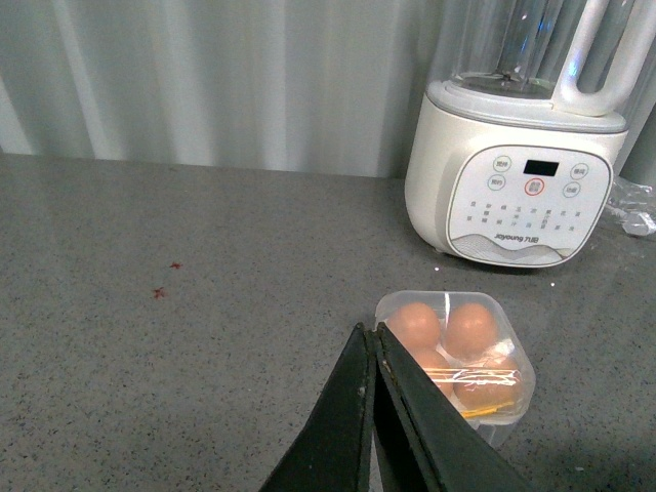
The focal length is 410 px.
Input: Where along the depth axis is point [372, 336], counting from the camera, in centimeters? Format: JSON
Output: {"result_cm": 9.2}
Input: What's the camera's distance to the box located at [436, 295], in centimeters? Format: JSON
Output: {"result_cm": 31.3}
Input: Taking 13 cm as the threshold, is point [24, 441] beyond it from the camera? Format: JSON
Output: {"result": true}
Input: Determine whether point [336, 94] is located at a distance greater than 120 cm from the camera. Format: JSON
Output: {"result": false}
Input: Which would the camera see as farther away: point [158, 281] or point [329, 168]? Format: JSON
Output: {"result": "point [329, 168]"}
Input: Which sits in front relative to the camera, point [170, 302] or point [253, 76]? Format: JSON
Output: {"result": "point [170, 302]"}
